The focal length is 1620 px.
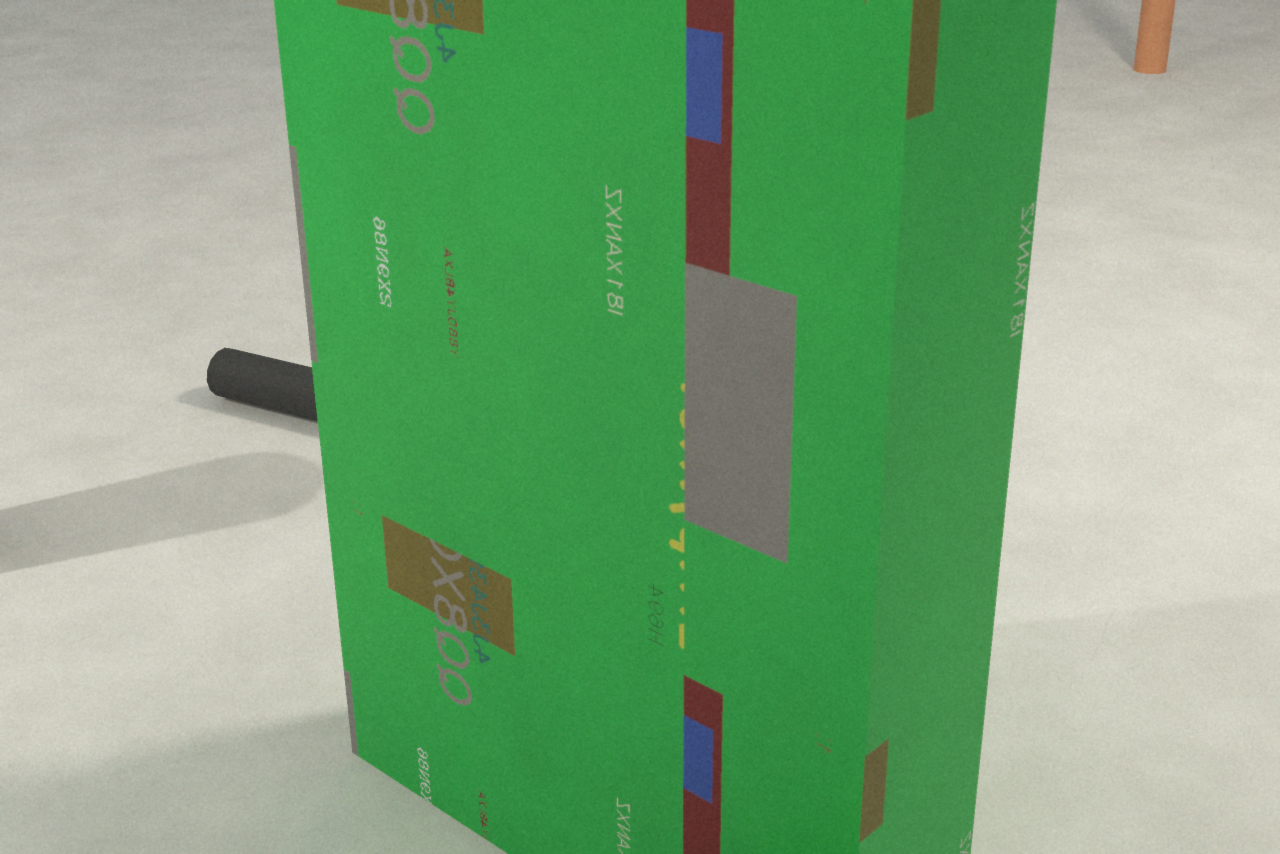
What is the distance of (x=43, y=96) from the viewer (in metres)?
1.378

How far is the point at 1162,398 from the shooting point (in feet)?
2.645

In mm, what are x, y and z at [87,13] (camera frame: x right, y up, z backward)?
(-578, 433, -1696)

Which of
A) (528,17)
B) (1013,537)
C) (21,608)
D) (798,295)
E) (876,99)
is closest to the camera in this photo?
(876,99)

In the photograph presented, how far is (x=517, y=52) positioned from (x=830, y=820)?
0.200 metres

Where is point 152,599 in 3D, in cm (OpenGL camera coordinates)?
(-19.3, -6.8, -64.3)

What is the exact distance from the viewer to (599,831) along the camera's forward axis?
0.466m

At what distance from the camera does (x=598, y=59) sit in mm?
366

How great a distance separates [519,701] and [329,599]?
192 millimetres

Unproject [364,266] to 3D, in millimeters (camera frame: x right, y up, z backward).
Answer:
(-77, 45, -454)

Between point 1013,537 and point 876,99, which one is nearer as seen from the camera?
point 876,99

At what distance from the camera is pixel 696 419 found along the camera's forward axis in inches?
15.06

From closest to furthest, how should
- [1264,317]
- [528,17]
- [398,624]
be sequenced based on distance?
[528,17] → [398,624] → [1264,317]

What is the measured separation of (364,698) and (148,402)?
1.100 feet

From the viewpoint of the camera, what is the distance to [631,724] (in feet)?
1.439

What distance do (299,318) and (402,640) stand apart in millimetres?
443

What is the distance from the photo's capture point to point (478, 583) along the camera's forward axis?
0.466m

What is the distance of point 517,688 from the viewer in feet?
1.543

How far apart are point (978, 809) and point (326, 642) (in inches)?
9.80

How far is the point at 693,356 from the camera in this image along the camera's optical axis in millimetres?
376

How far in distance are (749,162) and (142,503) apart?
0.452 m

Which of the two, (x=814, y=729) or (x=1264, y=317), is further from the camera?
(x=1264, y=317)
